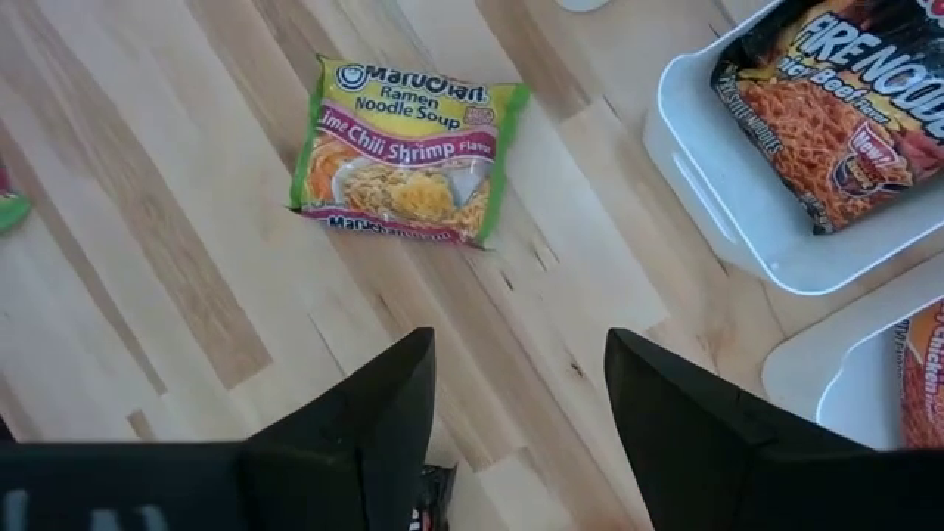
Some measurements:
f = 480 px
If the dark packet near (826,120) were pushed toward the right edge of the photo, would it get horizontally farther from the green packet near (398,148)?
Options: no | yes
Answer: yes
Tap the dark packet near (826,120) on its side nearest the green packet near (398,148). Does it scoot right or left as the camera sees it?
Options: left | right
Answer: right
